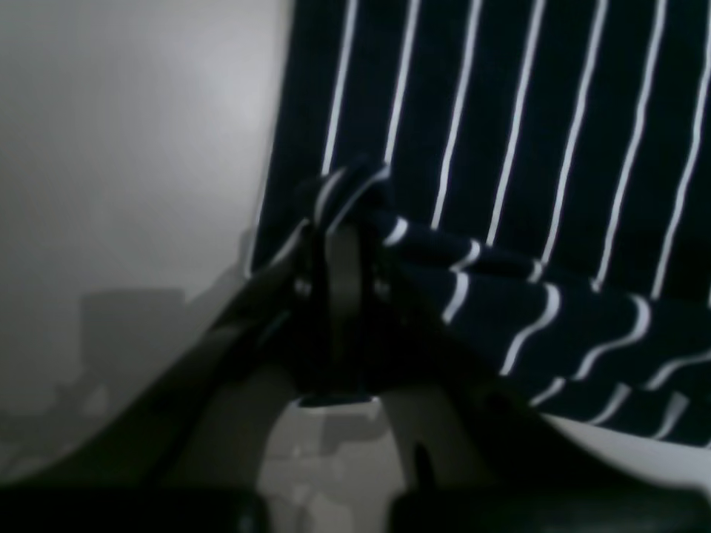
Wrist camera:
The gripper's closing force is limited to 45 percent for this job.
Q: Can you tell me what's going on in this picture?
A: A dark, blurry gripper reaches over a piece of dark fabric with white stripes, bunched and folded on a plain pale surface.
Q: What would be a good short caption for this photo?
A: Gripper over striped fabric
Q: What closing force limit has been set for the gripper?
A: The closing force is limited to 45 percent.
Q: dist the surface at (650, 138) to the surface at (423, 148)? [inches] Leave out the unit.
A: 3.8
